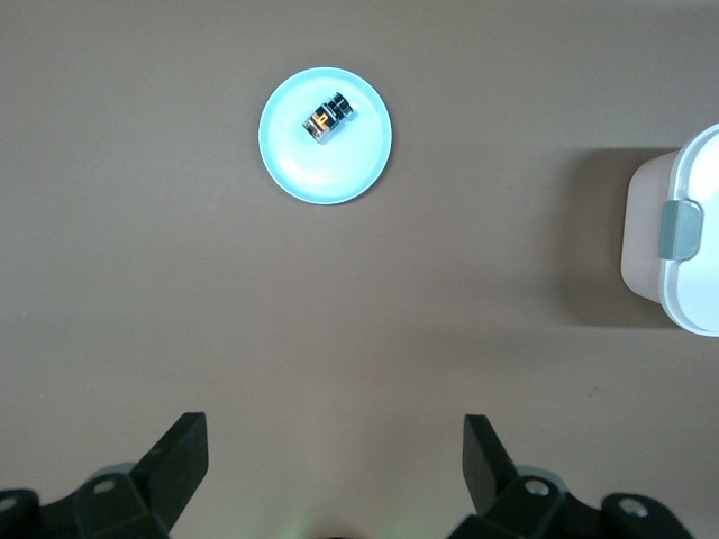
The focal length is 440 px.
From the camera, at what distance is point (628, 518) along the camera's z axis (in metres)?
0.092

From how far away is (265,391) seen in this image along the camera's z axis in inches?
26.61

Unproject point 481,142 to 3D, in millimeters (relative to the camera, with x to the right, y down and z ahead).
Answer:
(168, -188, 616)

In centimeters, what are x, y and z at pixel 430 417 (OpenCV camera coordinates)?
(10.5, 22.1, 67.3)

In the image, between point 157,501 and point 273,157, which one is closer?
point 157,501

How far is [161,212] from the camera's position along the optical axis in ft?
2.114

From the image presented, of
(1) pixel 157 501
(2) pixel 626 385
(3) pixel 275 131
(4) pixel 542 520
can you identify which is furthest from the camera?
(2) pixel 626 385

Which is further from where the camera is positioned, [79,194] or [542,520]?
[79,194]

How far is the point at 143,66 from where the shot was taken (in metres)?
0.618

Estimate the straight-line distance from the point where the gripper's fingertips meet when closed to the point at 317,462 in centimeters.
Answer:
57.9

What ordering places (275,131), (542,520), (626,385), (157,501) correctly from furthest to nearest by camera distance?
(626,385) → (275,131) → (157,501) → (542,520)

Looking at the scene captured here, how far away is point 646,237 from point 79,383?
2.791 feet

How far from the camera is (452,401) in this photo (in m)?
0.668

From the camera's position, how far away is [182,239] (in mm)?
649

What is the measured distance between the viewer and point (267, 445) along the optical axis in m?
0.688

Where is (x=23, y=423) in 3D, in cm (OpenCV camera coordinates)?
(-54.9, 24.2, 69.7)

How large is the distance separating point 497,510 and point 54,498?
879 mm

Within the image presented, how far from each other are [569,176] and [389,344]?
355 mm

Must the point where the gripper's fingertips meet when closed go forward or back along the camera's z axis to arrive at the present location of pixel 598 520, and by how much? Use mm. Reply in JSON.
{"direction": "back", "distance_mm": 65}

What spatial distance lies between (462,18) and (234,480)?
30.47 inches

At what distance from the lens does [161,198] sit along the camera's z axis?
642mm

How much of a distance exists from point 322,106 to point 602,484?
2.330ft

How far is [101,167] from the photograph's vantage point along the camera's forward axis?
2.095ft

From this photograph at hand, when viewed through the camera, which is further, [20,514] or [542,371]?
[542,371]

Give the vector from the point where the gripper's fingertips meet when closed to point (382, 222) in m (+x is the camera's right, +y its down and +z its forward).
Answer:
(0.039, -0.137, 0.472)

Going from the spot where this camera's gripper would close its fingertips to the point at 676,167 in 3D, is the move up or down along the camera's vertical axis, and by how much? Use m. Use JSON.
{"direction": "up", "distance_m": 0.179}

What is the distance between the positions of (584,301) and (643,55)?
0.349 metres
